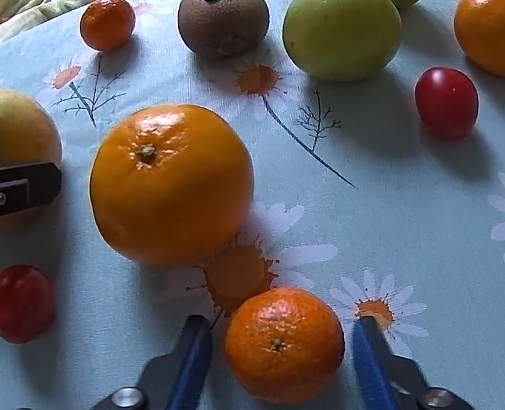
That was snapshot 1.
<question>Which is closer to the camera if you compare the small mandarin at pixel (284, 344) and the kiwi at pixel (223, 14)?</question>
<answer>The small mandarin</answer>
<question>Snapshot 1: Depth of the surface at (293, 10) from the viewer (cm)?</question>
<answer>15.4 centimeters</answer>
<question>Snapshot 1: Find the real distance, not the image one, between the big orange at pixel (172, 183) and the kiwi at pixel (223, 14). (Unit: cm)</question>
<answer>11.1 centimeters</answer>
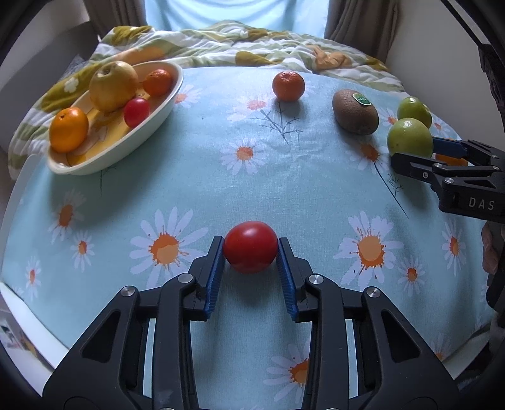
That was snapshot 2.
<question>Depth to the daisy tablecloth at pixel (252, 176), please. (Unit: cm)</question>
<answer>15.5 centimeters</answer>
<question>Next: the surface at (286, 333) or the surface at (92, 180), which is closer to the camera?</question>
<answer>The surface at (286, 333)</answer>
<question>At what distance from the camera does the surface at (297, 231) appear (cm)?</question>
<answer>13.4 centimeters</answer>
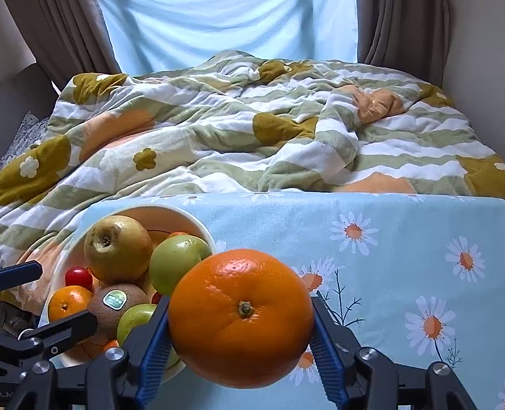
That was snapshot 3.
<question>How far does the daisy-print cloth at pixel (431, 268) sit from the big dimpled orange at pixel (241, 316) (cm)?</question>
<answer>24.2 centimeters</answer>
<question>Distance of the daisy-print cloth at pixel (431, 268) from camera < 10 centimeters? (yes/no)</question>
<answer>No</answer>
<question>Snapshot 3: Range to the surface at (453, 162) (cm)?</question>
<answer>49.9 centimeters</answer>
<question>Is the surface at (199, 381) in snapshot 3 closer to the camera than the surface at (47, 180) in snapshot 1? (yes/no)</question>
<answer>No</answer>
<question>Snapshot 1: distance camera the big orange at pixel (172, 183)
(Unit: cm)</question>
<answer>10.8 centimeters</answer>
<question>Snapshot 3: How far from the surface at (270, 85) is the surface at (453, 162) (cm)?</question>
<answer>69.1 centimeters</answer>
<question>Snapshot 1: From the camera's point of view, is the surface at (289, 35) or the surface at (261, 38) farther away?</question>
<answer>The surface at (261, 38)</answer>
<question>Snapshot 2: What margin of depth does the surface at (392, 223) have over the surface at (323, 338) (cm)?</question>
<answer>9.1 centimeters</answer>
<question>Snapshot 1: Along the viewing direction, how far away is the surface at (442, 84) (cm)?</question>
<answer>14.1 centimeters</answer>
